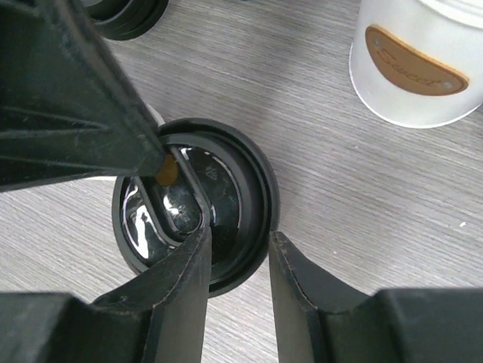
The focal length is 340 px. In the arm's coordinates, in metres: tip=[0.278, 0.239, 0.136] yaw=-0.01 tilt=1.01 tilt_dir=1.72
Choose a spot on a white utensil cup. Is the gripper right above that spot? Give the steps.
White utensil cup: pixel (423, 63)
Going straight down, the gripper lands at: (238, 240)
Offset right in the image ≈ 0.085 m
Offset up in the image ≈ 0.085 m
Image right, in the arm's axes = (cos(yaw), sin(yaw)) = (cos(-0.01), sin(-0.01)) = (1.000, -0.010)
Image up, in the arm's axes = (-sin(yaw), cos(yaw)) = (0.010, 1.000)
Move = offset right * image right + offset up * image up = 0.085 * (1.000, -0.010) + 0.085 * (0.010, 1.000) = (0.086, 0.084) m
Target = tip + move = (0.278, 0.239) + (0.086, 0.084) = (0.364, 0.323) m
Length of the move = sqrt(0.086^2 + 0.084^2) = 0.120 m
Lined up (within 0.02 m)? 0.120 >= 0.02, so no
